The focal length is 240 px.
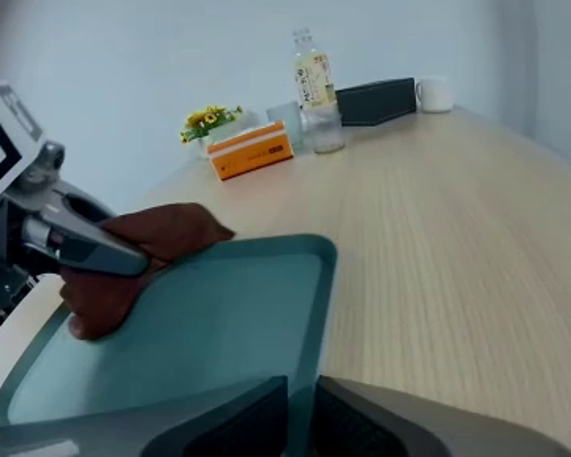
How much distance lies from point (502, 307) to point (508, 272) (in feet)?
0.104

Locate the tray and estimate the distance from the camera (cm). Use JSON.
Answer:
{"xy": [196, 321], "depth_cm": 16.5}

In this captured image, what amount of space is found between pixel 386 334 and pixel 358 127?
1.903 ft

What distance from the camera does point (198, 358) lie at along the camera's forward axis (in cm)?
14.1

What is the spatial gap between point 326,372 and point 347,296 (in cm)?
5.3

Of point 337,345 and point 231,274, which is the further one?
point 231,274

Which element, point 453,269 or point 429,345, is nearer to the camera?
point 429,345

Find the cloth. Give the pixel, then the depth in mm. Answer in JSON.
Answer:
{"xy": [181, 226], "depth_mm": 218}

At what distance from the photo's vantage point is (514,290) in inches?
4.14

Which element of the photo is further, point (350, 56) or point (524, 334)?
point (350, 56)

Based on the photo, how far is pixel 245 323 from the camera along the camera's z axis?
0.503 feet

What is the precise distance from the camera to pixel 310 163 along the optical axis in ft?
1.358

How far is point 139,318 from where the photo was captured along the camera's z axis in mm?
192

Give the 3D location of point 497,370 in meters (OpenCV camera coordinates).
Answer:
(0.101, 0.065, 0.075)

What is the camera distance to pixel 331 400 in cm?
8.0

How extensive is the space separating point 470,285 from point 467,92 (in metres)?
0.846

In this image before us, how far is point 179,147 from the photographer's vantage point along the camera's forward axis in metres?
1.036

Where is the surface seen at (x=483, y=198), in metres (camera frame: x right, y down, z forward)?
(0.190, -0.035, 0.190)

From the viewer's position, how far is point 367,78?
27.84 inches
